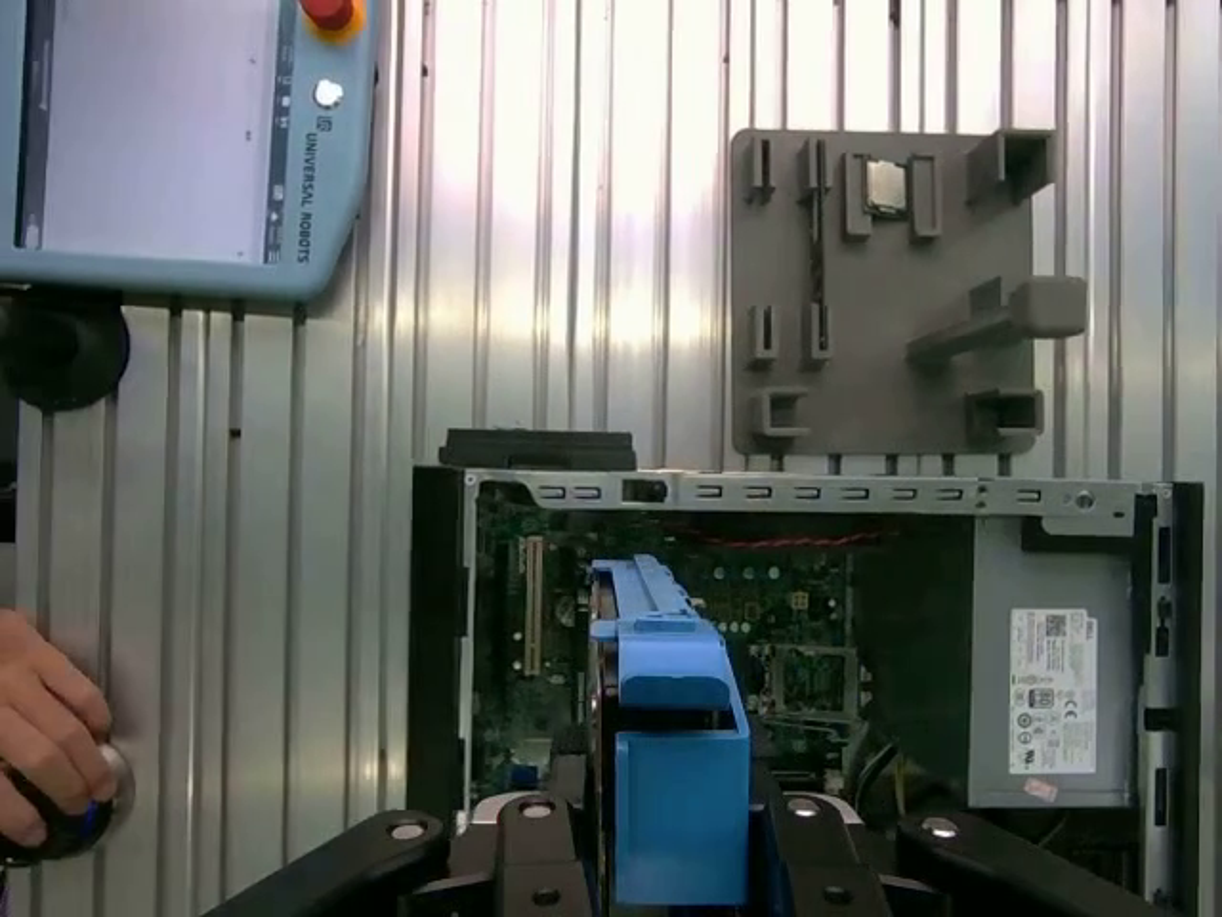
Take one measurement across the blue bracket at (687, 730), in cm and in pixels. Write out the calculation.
Real span ≈ 2.1 cm
Edges: (617, 737), (747, 725)
Span in the image = √((747 - 617)² + (737 - 725)²) = 131 px
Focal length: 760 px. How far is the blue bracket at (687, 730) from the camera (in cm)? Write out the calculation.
Distance from the camera = focal length · real span / span in the image = 760 · 2.1 / 131 = 12.2 cm
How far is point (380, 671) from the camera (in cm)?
49.7
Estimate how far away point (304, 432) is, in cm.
49.8
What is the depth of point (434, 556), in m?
0.326
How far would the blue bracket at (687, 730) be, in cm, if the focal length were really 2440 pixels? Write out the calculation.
Distance from the camera = focal length · real span / span in the image = 2440 · 2.1 / 131 = 39.1 cm
